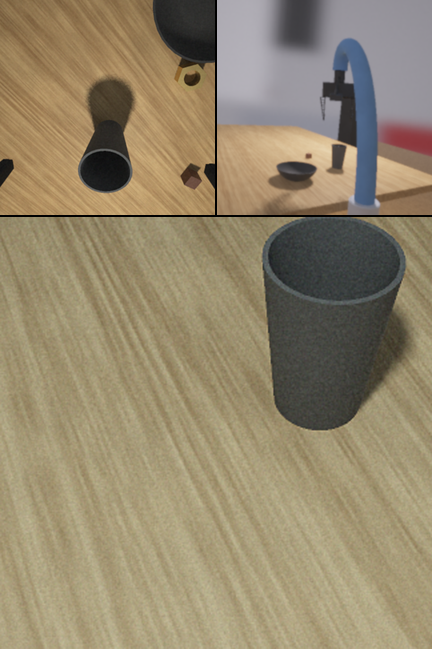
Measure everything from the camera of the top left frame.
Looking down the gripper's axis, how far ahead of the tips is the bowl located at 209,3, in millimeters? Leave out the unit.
210
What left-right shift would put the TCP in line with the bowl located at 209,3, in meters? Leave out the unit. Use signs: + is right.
0.138
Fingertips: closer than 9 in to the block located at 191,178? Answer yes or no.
no
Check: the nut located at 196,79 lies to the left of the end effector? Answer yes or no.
no
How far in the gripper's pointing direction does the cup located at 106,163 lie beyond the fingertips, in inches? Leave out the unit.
6.7
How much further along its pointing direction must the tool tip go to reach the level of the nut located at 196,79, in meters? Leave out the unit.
0.205
